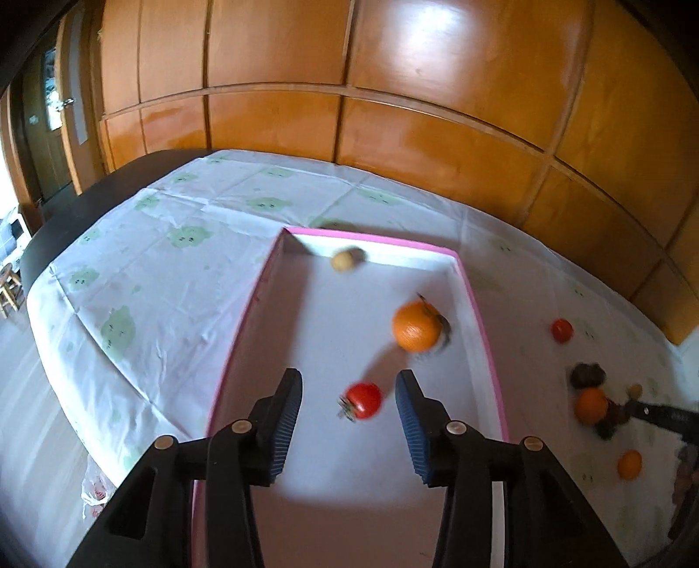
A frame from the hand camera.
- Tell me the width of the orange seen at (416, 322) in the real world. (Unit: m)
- It measures about 0.037m.
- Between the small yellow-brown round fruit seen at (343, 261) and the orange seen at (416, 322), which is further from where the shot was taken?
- That's the small yellow-brown round fruit.
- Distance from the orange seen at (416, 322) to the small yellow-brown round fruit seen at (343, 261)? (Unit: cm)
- ~10.1cm
